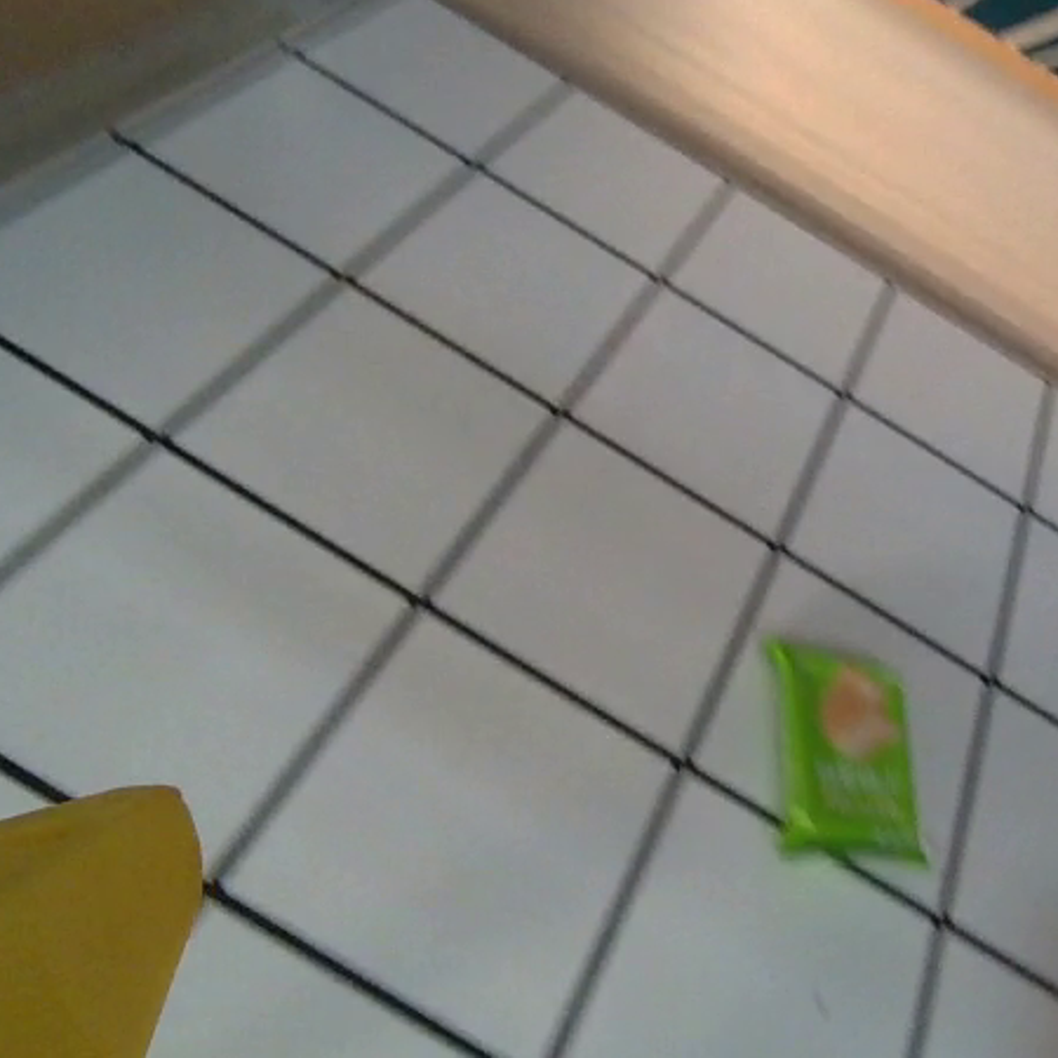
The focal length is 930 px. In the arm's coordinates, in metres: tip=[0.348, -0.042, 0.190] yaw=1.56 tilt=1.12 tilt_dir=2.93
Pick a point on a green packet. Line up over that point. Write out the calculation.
Green packet: pixel (849, 755)
Where the gripper would land: (374, 1027)
Error right in the picture ≈ 0.138 m
Error up in the picture ≈ 0.083 m
Picture right, in the arm's axes = (cos(yaw), sin(yaw)) = (cos(1.56), sin(1.56)) = (0.011, 1.000)
Picture up, in the arm's axes = (-sin(yaw), cos(yaw)) = (-1.000, 0.011)
Move = error right * picture right + error up * picture up = 0.138 * (0.011, 1.000) + 0.083 * (-1.000, 0.011) = (-0.081, 0.139) m
Goal = tip + move = (0.348, -0.042) + (-0.081, 0.139) = (0.267, 0.097) m
Length of the move = sqrt((-0.081)^2 + 0.139^2) = 0.161 m
Lined up before moving (within 0.02 m)? 0.161 >= 0.02, so no
